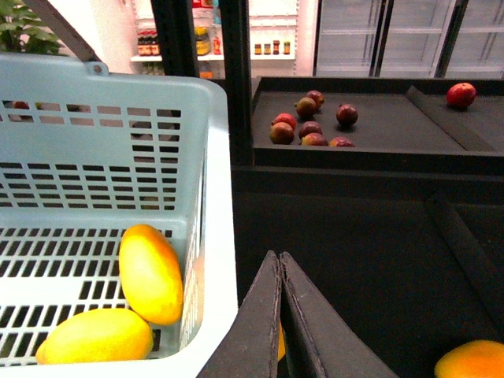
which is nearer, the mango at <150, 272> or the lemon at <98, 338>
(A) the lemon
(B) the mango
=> A
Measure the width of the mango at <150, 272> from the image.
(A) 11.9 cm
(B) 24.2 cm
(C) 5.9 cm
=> C
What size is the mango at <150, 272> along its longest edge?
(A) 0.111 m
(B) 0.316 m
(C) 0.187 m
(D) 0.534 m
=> A
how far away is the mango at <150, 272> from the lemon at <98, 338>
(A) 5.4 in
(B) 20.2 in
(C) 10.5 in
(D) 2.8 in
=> D
